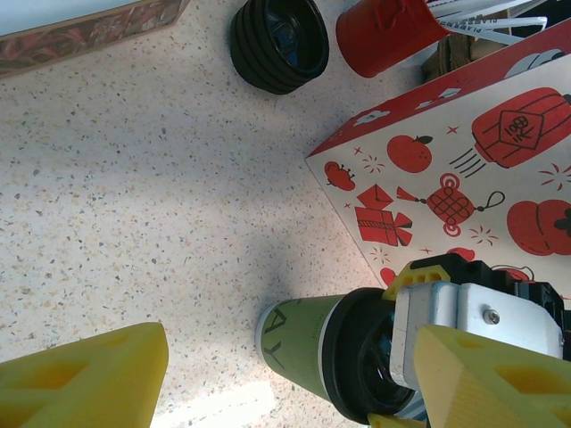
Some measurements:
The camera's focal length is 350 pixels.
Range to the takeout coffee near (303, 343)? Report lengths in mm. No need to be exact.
241
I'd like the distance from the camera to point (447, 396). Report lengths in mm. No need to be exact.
76
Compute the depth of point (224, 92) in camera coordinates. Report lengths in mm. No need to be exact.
324
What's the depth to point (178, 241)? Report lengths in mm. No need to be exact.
277
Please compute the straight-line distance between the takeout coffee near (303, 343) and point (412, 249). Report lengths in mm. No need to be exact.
175
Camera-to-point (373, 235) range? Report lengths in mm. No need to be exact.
383
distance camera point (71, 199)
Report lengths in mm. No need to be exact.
235
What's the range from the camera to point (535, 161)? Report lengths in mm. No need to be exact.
242
